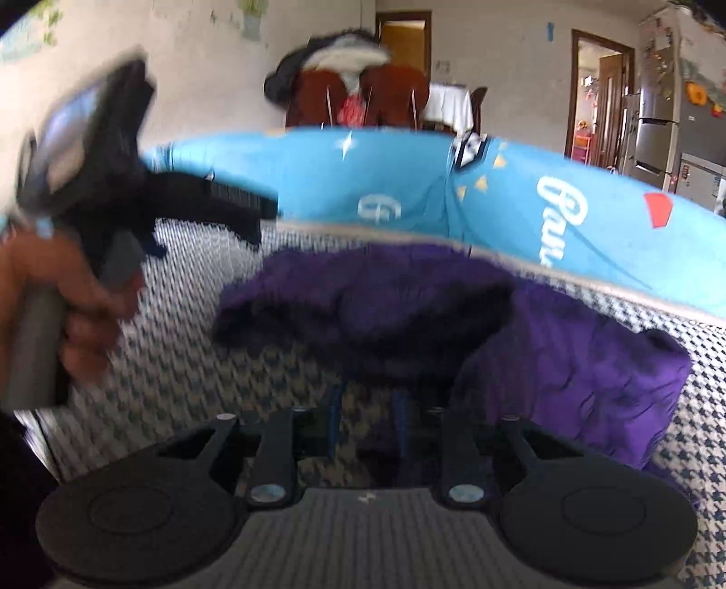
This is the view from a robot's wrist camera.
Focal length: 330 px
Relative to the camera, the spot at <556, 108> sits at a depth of 304.0 cm.
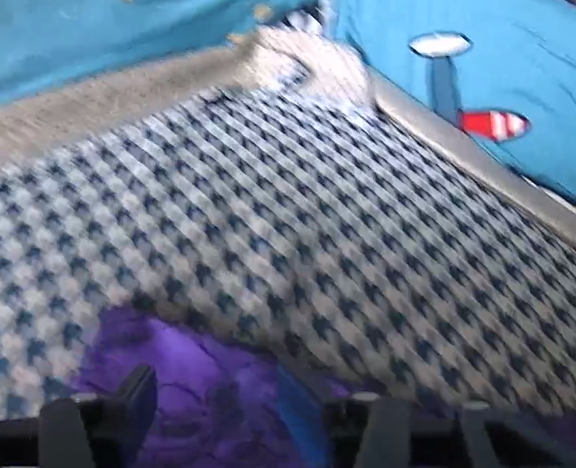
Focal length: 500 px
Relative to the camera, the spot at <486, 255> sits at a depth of 36.0 cm.
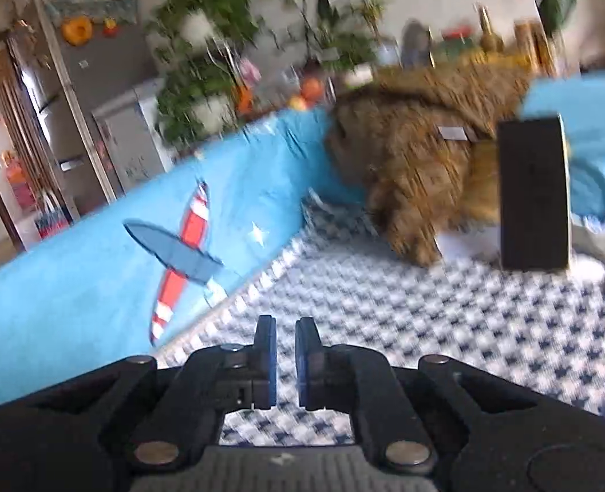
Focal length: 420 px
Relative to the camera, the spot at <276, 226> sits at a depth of 60.9 cm.
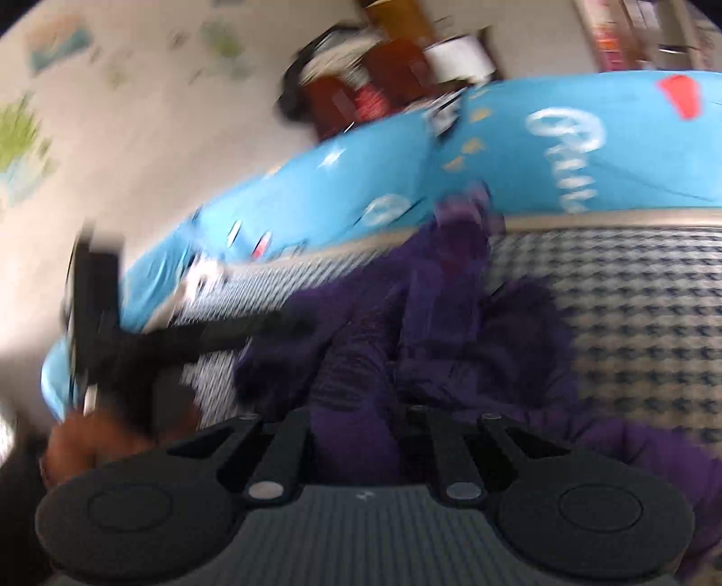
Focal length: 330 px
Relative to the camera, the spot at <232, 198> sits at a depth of 71.5 cm.
